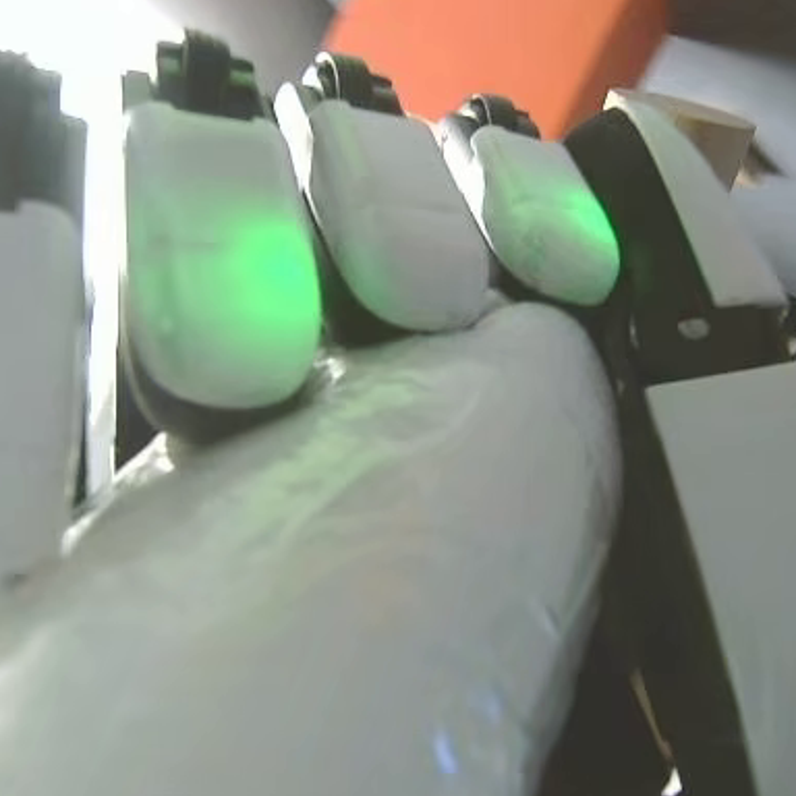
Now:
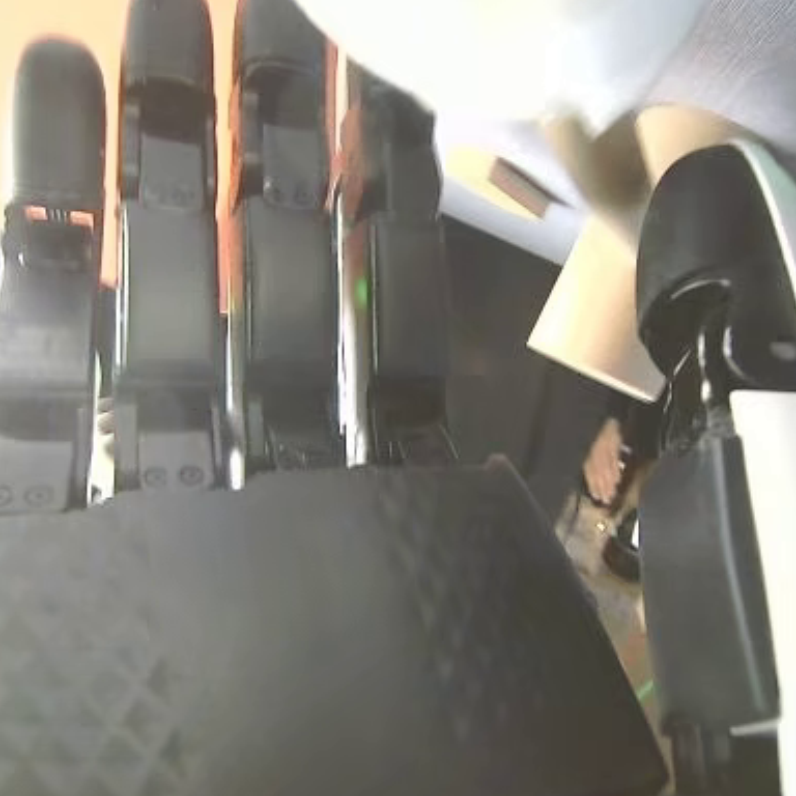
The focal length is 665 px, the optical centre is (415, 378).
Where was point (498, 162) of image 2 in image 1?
[699, 125]
